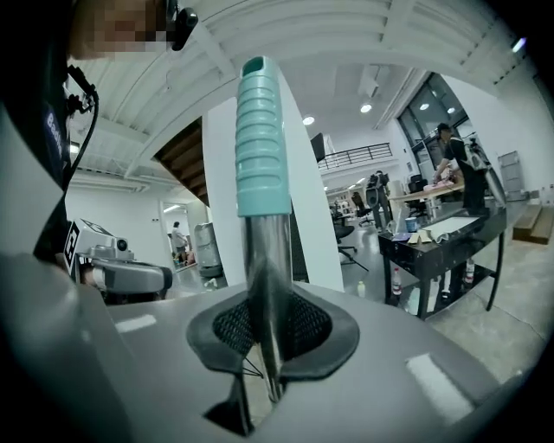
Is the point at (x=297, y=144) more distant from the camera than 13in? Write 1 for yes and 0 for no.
1
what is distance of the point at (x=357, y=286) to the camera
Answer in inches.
44.6in from the camera.
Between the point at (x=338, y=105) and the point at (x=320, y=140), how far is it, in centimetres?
I get 513.2cm.
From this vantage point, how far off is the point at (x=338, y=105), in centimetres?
Around 425.7cm.
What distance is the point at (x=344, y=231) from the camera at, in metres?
Looks like 1.885m.
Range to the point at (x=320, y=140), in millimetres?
1437mm, roughly.
